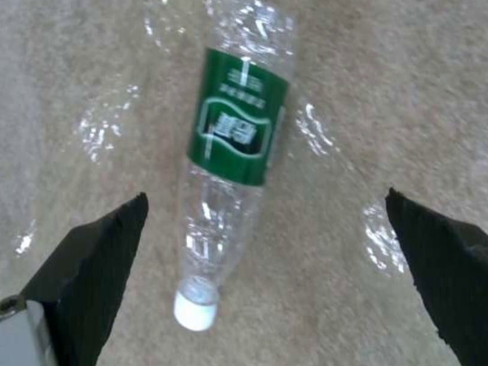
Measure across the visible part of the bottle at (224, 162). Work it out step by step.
Real size ≈ 5.5 cm
Edge pixels: (186, 157), (266, 168)
Apparent size = sqrt((266 - 186)^2 + (168 - 157)^2) = 81 px
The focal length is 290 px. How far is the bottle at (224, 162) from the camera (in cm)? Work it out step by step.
Depth = focal length * real size / apparent size = 290 * 5.5 / 81 = 19.7 cm
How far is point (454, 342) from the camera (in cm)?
8.6
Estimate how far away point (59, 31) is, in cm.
29.4
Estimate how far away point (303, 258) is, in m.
0.232
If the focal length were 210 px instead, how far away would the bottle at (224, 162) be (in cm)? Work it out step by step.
Depth = focal length * real size / apparent size = 210 * 5.5 / 81 = 14.3 cm
